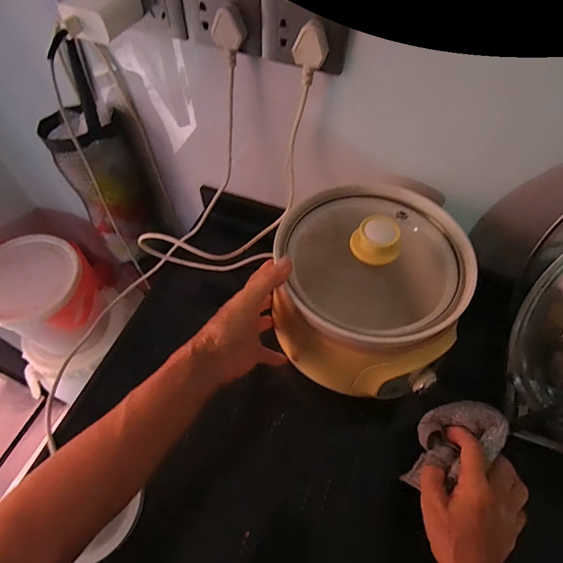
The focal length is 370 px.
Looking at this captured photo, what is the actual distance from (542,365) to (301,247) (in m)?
0.28

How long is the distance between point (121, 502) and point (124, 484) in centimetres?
1.4

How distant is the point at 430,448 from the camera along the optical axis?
15.05 inches

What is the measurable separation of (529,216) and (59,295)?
77.2 cm

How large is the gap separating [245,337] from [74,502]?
0.17 meters

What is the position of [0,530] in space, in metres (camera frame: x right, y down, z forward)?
(-0.175, 0.155, 0.232)

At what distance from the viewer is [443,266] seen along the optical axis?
38.9 cm

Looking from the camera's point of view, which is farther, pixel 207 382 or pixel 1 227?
pixel 1 227

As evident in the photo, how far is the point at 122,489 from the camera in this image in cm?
27.6

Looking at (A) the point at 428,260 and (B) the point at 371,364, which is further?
(A) the point at 428,260

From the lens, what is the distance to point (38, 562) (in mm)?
234

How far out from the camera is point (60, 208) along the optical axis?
92.7cm

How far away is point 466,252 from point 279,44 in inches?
10.92

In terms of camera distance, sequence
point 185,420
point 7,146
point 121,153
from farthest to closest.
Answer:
1. point 7,146
2. point 121,153
3. point 185,420

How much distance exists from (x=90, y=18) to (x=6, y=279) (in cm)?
57.8

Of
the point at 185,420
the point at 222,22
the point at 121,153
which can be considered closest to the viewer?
the point at 185,420

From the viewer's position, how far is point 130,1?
1.250 ft

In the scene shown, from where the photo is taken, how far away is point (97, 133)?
1.698 feet

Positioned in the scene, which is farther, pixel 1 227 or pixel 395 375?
pixel 1 227

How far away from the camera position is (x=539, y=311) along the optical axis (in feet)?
1.22

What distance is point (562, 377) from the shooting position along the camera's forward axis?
0.37m

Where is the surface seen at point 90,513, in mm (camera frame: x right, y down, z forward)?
(-133, 162, 261)

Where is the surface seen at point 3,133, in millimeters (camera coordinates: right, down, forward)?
(-556, -296, 746)
